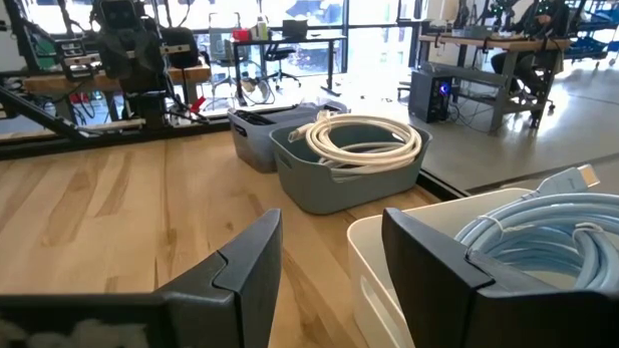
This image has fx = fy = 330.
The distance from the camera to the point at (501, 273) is 64 mm.
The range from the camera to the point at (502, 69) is 3120 mm.
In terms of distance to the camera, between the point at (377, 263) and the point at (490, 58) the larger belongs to the point at (490, 58).
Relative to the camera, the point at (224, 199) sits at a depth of 455 mm.
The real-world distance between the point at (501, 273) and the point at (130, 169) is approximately 590 mm.
